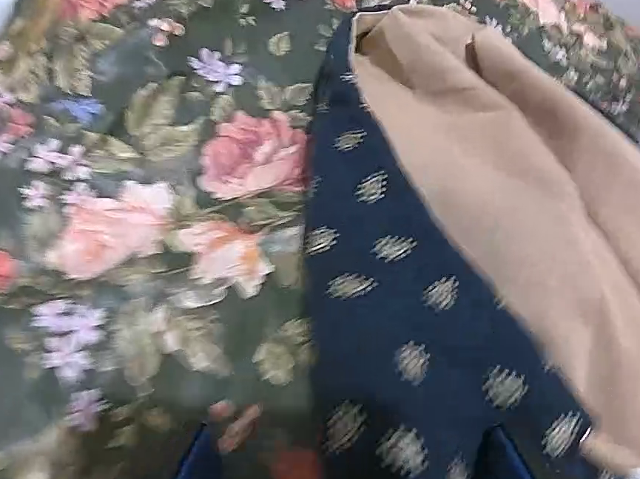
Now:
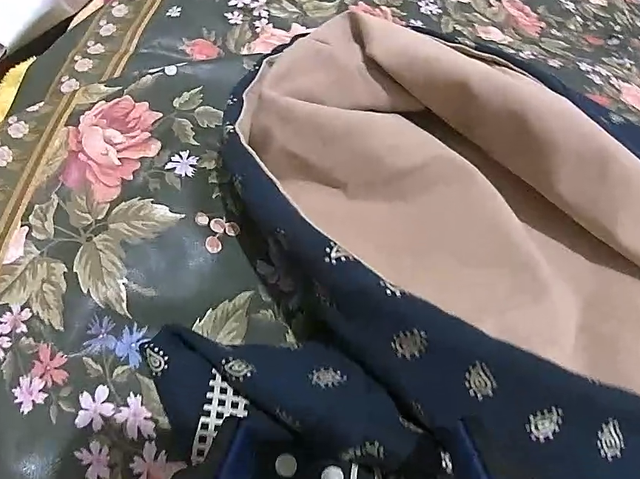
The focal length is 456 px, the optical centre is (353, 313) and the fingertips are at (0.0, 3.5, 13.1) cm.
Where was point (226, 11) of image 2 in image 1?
[21, 183]
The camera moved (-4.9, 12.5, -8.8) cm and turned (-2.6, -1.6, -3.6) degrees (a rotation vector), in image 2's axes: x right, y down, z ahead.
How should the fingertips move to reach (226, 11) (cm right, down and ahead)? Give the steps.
In image 1: (21, 183)
Lens distortion: too large to triangulate
Estimated depth ≈ 23.8 cm
Right of the camera ≈ -8.2 cm
Down from the camera ≈ -19.5 cm
From the fingertips = (right, down, depth) − fingertips = (-8.2, -19.5, 23.8) − (0.0, 3.5, 13.1) = (-8.2, -23.0, 10.7) cm
Between the fingers? no
